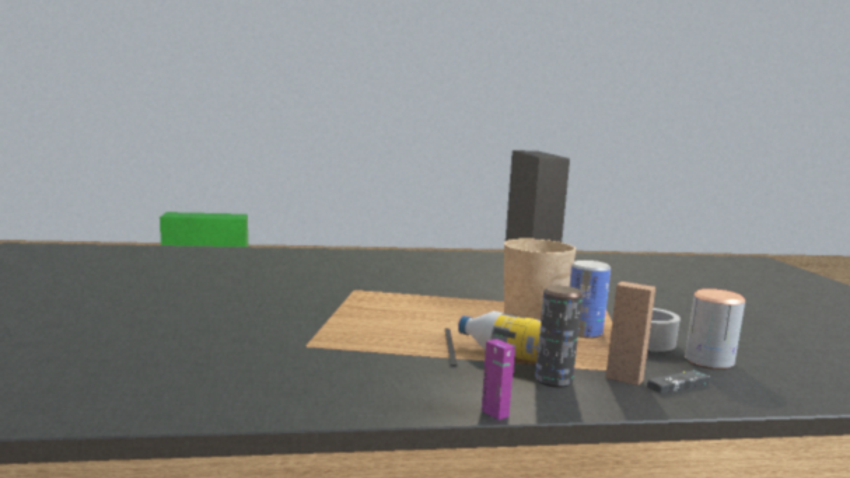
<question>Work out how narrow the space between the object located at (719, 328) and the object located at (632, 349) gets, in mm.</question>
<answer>127</answer>
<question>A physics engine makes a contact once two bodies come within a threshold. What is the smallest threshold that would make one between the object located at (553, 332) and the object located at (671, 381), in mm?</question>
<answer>104</answer>
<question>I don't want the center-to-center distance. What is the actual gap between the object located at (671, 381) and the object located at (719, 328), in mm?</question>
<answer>53</answer>
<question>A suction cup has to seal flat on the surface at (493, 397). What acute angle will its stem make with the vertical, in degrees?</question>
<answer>89</answer>
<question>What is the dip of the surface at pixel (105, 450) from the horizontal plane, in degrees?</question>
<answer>90</answer>
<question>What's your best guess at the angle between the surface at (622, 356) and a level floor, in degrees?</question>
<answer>90</answer>
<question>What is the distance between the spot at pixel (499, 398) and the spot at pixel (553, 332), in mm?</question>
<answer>149</answer>
